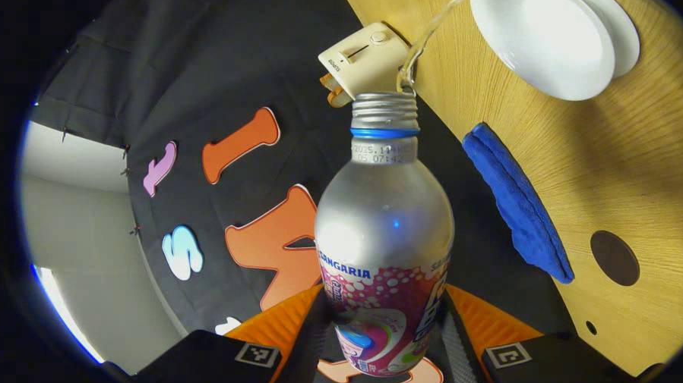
camera-to-surface at (320, 169) distance (inches): 23.0
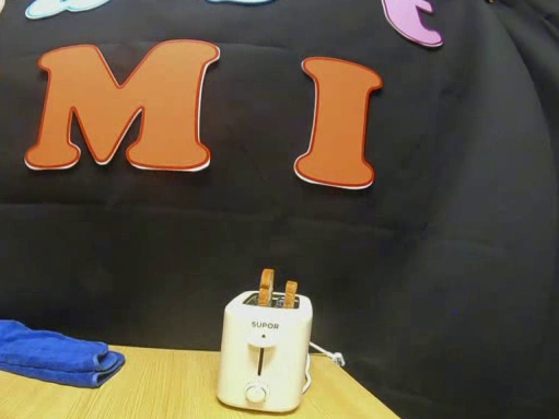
camera-to-surface at (172, 264) distance (inches): 24.6
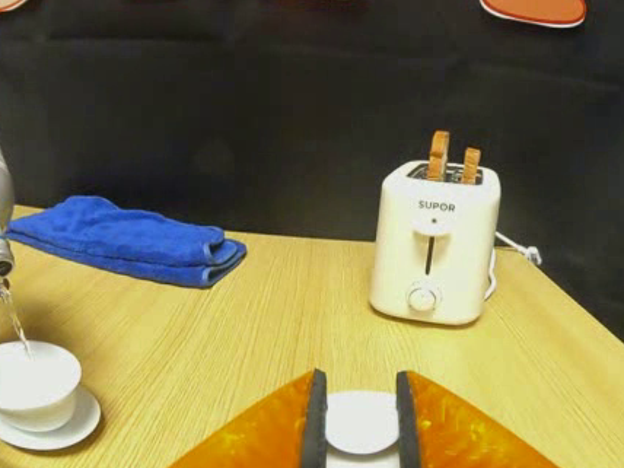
camera-to-surface at (8, 432) distance (inches): 9.4
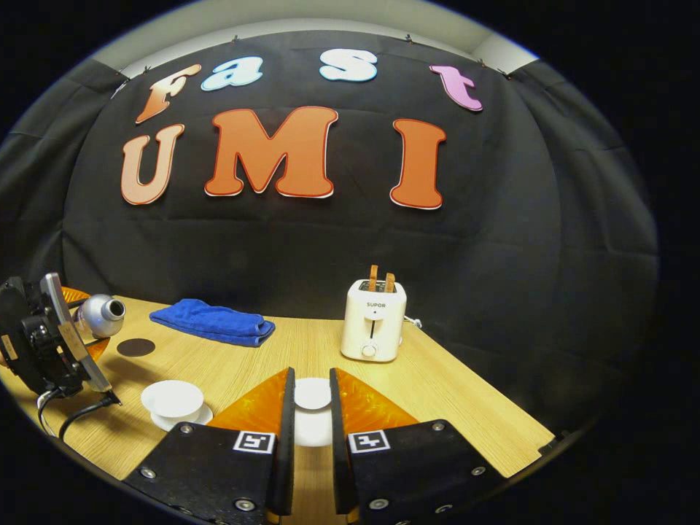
camera-to-surface at (294, 302) distance (inches): 26.3
